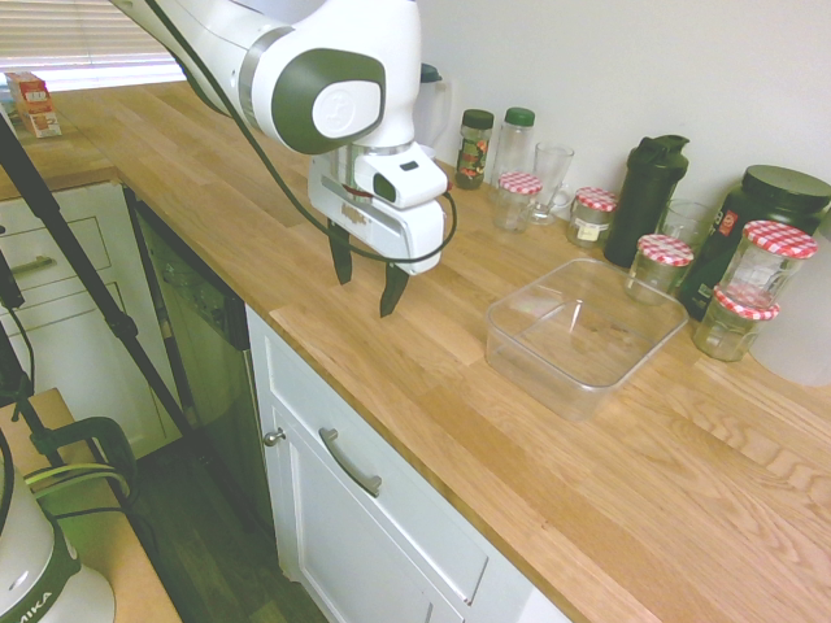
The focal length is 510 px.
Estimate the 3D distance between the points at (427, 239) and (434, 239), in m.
0.010
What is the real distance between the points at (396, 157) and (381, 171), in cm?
2.6
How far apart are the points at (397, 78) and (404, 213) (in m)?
0.121
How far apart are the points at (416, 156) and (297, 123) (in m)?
0.151
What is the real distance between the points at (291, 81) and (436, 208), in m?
0.191
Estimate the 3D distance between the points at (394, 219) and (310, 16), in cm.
19.8
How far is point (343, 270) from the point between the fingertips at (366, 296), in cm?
4.6
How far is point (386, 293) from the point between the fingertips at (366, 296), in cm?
6.1
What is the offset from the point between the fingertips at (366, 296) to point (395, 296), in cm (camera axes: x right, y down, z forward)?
3.9, 0.1, -4.9
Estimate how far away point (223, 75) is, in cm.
42.5
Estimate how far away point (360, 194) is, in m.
0.539
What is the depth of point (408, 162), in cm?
50.9
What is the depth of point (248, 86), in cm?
40.8
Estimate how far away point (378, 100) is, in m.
0.436
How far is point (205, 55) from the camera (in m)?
0.431
